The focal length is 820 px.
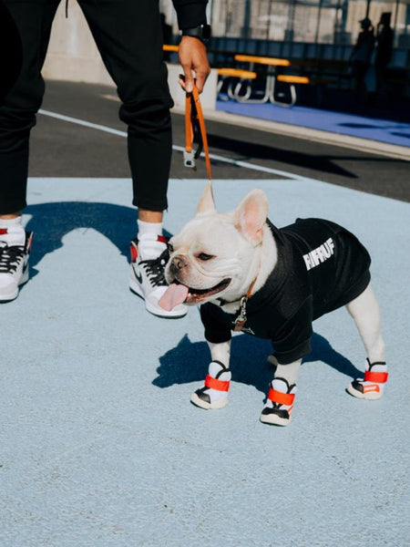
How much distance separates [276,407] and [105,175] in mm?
4846

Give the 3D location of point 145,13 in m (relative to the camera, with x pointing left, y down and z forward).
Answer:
(0.26, -1.13, 3.57)

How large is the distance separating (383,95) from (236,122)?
1153 centimetres

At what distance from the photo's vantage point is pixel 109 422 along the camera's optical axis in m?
2.51

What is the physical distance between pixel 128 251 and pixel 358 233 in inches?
64.1

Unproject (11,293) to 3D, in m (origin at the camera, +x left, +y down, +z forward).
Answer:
(0.84, 0.08, 3.56)

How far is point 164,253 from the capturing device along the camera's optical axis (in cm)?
374

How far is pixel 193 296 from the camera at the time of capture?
2332 mm

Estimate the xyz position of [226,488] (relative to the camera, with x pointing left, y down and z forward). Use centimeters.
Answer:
(-6, 56, 216)

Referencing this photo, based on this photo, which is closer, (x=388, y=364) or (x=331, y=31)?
(x=388, y=364)

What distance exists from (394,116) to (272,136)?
17.8 feet

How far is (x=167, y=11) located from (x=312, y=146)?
657 inches

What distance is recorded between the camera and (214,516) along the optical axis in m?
2.01

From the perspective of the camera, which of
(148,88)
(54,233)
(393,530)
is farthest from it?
(54,233)

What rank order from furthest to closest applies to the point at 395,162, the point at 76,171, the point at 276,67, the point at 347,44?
the point at 347,44 → the point at 276,67 → the point at 395,162 → the point at 76,171

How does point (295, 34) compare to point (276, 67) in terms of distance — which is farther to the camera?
point (295, 34)

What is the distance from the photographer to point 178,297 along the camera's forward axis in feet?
7.63

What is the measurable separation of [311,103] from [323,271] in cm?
1589

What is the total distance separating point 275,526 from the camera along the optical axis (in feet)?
6.52

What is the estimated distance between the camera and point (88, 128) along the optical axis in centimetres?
1063

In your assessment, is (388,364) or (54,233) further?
(54,233)

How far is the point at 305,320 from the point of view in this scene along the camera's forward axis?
2.42 metres

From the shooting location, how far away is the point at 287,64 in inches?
619
